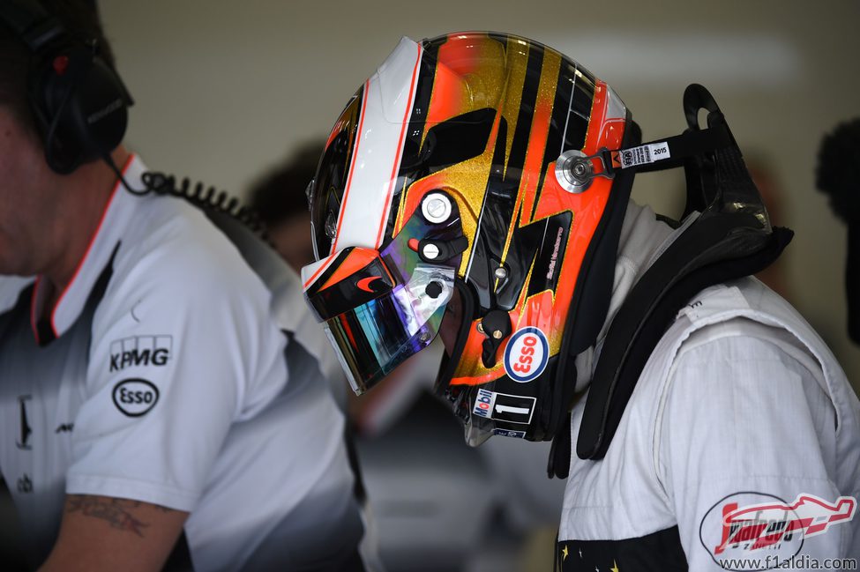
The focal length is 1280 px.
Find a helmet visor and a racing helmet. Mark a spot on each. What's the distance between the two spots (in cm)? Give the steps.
Helmet visor: pixel (390, 324), depth: about 90.5 cm
Racing helmet: pixel (471, 226), depth: about 87.8 cm
Gap across the image: about 8.9 cm
Depth gap = 90.5 - 87.8 = 2.7 cm
Distance = sqrt(gap across the image^2 + depth gap^2) = sqrt(8.9^2 + 2.7^2) = 9.3 cm
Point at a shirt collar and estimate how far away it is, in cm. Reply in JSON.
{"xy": [88, 262], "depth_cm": 116.2}
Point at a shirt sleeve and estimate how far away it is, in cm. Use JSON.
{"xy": [172, 374], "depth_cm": 105.7}
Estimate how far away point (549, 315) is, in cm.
87.5
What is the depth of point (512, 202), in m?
0.875
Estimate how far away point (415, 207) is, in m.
0.884
